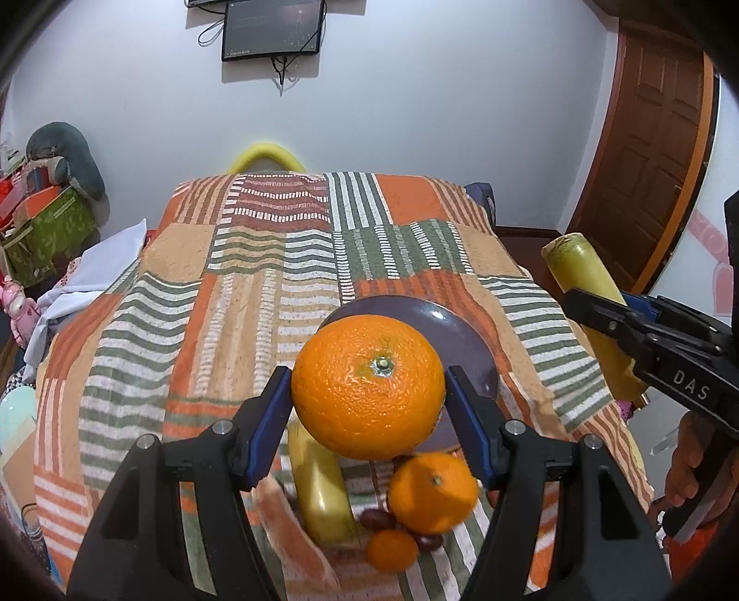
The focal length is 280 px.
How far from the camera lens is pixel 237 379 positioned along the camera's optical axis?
244 millimetres

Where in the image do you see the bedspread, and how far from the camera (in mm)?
(259, 287), 341 mm

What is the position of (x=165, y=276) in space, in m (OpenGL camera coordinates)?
(-0.287, 0.031, -0.321)

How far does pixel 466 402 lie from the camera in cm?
8.9

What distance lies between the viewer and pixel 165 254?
1.120 feet

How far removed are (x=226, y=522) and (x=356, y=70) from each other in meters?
1.355

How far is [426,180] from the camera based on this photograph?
591 millimetres

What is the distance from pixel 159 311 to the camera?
0.280 meters

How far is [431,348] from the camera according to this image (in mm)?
114

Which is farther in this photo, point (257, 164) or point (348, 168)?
point (348, 168)

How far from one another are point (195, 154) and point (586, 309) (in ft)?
4.622

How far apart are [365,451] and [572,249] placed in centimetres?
15.7

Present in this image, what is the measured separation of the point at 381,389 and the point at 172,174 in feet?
4.689

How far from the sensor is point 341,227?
18.84 inches

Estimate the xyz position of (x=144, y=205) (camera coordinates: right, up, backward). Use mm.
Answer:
(-1129, 460, -1029)

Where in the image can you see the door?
(656, 153)

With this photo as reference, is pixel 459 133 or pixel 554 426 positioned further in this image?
pixel 459 133

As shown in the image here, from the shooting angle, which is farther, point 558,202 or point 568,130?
point 558,202

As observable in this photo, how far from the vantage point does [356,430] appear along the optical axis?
0.089 m

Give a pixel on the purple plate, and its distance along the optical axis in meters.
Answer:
[467,340], 0.312 meters
